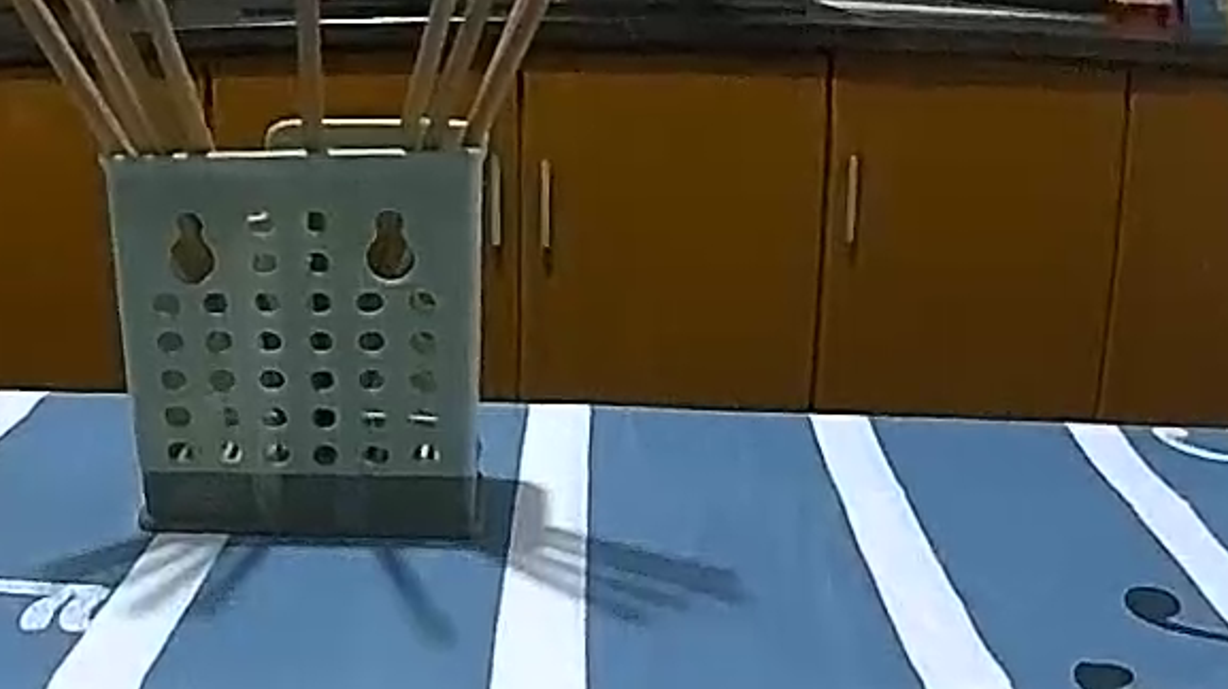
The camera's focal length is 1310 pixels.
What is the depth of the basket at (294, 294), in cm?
46.9
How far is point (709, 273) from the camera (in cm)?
159.4
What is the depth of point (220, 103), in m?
1.546
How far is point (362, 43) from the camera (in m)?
1.516
